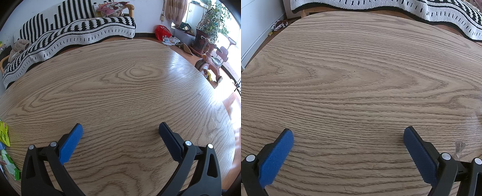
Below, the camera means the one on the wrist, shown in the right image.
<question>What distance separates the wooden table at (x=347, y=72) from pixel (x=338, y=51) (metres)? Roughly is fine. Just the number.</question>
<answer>0.04</answer>
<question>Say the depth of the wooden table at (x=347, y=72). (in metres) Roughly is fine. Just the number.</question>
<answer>0.16</answer>
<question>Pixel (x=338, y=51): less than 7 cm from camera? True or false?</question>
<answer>false</answer>
